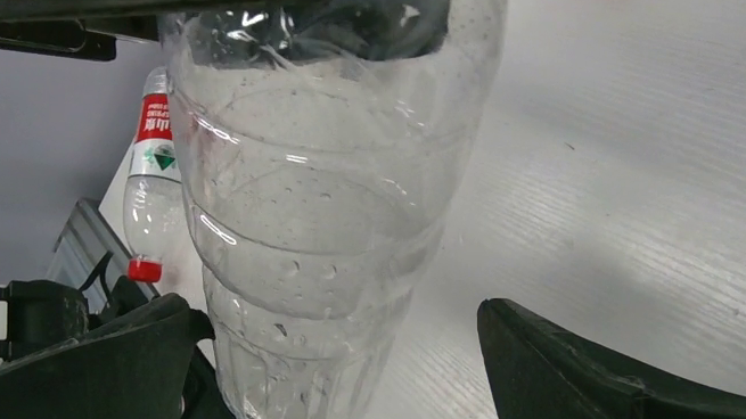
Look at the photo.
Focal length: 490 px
measured fingertip distance to the red-capped bottle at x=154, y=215	39.9 cm
